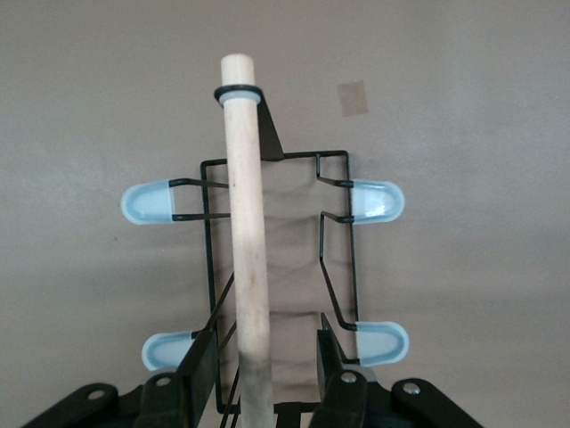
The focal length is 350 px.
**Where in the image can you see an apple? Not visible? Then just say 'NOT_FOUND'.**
NOT_FOUND

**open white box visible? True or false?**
False.

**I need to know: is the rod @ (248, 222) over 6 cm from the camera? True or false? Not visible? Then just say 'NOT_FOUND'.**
True.

